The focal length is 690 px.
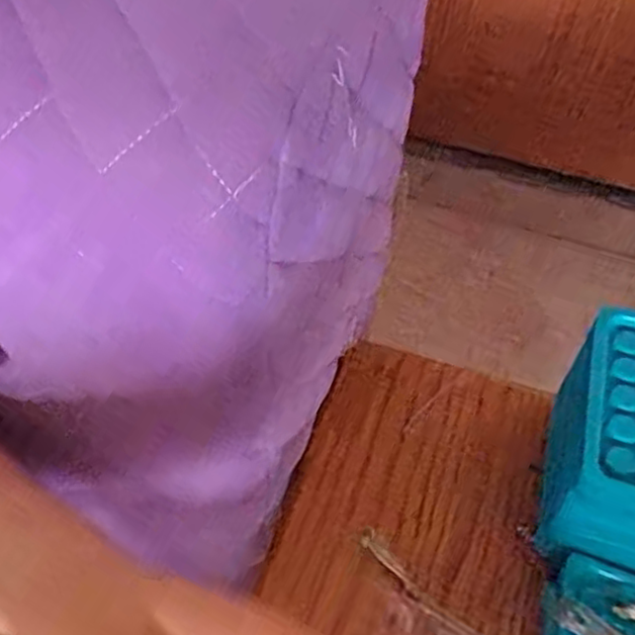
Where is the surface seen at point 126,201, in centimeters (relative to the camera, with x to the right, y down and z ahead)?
(-5.9, -3.6, 20.8)

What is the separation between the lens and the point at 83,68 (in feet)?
0.69

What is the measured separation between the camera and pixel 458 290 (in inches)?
44.91

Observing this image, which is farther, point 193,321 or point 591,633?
point 591,633

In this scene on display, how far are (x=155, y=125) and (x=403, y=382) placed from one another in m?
0.26

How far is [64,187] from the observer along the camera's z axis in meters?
0.21

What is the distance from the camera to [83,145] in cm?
20.6

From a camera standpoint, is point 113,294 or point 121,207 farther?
point 113,294

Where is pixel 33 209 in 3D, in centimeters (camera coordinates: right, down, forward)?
(-9.6, -3.7, 22.5)

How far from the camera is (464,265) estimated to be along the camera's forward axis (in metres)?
1.16

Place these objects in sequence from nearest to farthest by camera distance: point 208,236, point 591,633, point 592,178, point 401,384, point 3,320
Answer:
point 208,236
point 3,320
point 591,633
point 401,384
point 592,178

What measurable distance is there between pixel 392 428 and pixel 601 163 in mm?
979

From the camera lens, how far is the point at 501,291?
113.2 centimetres

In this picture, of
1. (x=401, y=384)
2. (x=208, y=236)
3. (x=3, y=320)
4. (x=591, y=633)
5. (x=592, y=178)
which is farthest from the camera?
(x=592, y=178)

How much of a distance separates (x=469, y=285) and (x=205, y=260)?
0.97 m

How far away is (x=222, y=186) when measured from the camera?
198 mm

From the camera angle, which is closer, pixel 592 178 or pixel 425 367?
pixel 425 367

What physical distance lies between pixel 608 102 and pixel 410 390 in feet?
2.79

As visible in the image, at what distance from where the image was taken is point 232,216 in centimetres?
20.3

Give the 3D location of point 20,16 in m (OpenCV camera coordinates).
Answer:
(-0.101, -0.103, 0.222)

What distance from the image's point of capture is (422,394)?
412mm

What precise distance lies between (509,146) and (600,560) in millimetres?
1000

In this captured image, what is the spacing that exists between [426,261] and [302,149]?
0.97m
